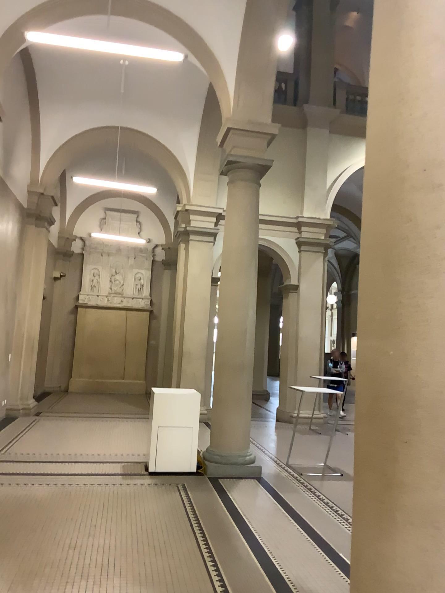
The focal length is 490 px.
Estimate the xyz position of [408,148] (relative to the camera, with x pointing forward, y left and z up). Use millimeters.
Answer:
(2523, -954, 727)

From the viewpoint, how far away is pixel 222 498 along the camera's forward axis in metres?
4.98

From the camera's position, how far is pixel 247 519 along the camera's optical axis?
450cm

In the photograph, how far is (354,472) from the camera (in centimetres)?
248

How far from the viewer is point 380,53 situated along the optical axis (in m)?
2.70

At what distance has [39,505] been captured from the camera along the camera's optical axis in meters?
4.47

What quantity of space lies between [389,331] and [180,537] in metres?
2.72

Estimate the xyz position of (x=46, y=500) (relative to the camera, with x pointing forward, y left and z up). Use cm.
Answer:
(458, 163, -196)

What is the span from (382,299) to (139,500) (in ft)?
11.3

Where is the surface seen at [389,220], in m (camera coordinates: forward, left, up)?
(2.54, -0.86, 0.36)

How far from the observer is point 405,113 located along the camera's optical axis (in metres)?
2.56

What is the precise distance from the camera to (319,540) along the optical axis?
4137mm

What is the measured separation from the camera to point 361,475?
244 centimetres

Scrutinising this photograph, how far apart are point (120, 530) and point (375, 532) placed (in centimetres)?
253

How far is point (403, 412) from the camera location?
2.37m
